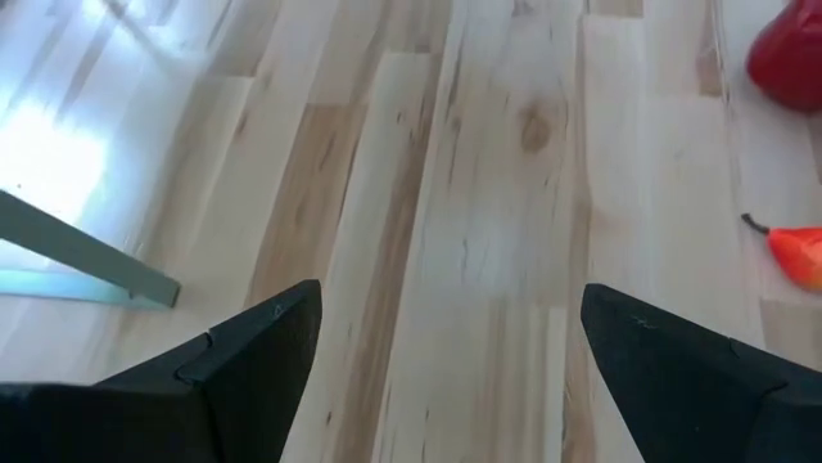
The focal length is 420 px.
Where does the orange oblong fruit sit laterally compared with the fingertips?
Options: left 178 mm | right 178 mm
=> right 178 mm
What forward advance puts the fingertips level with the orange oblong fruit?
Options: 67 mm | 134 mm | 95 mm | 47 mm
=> 95 mm
